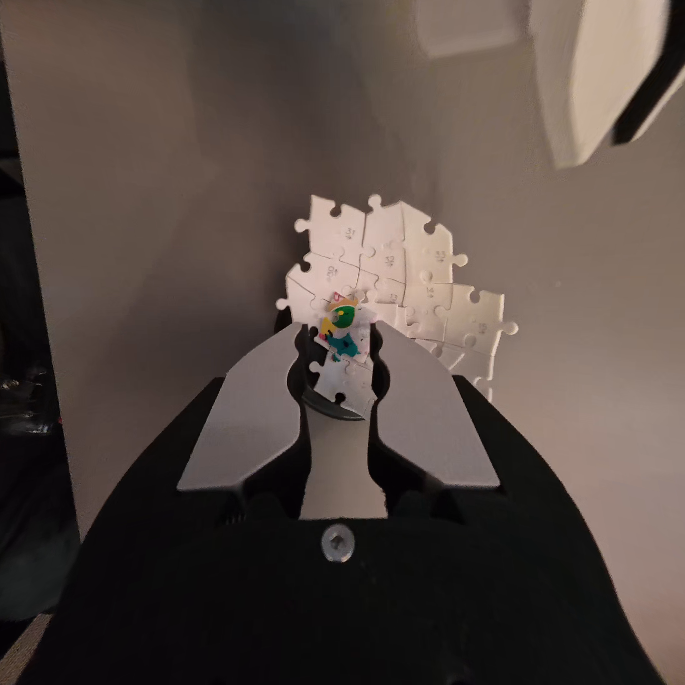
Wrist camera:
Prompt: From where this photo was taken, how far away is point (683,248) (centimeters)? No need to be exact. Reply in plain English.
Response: The depth of point (683,248) is 18 centimeters.

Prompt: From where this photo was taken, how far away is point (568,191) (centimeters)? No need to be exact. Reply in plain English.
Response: The depth of point (568,191) is 18 centimeters.

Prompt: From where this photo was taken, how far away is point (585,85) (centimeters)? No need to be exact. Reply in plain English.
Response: The depth of point (585,85) is 7 centimeters.

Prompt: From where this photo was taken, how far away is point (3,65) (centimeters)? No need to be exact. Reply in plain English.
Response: The depth of point (3,65) is 26 centimeters.

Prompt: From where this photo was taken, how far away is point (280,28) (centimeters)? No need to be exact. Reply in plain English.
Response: The depth of point (280,28) is 17 centimeters.

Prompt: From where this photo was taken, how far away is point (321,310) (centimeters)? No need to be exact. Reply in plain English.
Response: The depth of point (321,310) is 15 centimeters.

